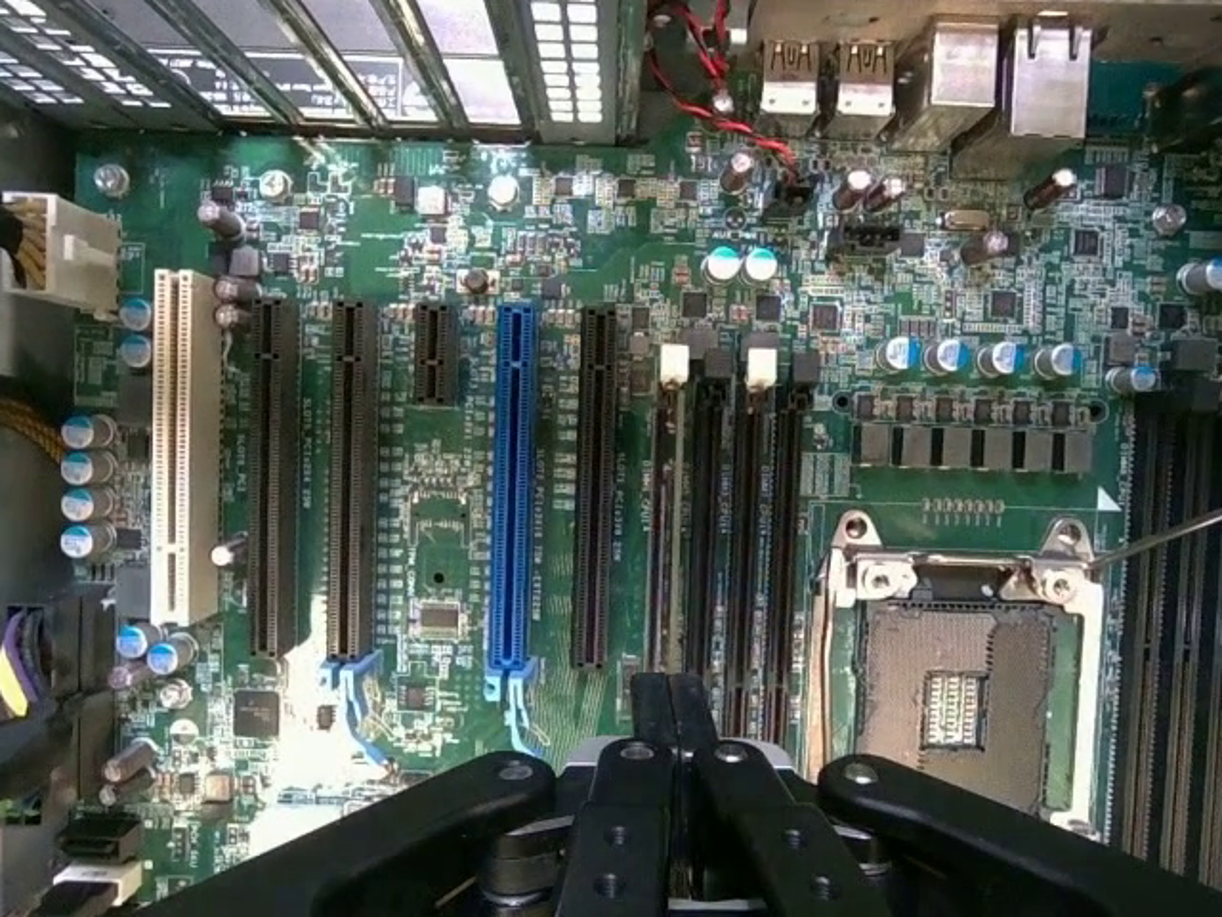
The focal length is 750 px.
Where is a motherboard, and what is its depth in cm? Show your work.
Pixel: (537, 425)
Edge pixels: (113, 517), (1128, 477)
Span in the image = √((1128 - 113)² + (517 - 477)²) = 1016 px
True span ≈ 26.5 cm
Distance from the camera = focal length × true span / span in the image = 750 × 26.5 / 1016 = 19.6 cm
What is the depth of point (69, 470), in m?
0.185
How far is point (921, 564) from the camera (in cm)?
19.3
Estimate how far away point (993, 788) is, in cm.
19.6
